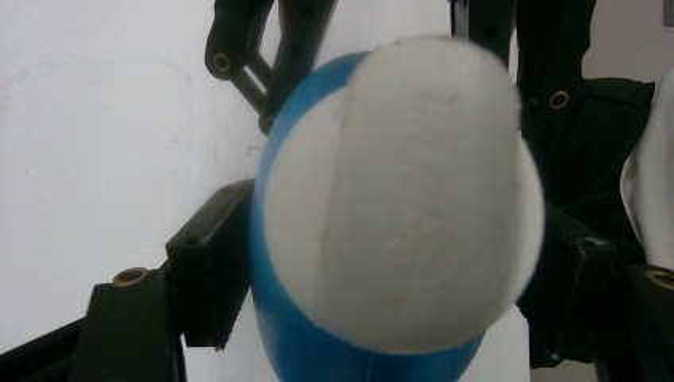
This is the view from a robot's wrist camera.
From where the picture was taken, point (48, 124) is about 32 centimetres away.
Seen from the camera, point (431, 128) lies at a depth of 6 centimetres.
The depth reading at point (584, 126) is 41 centimetres.
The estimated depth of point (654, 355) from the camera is 6 centimetres.
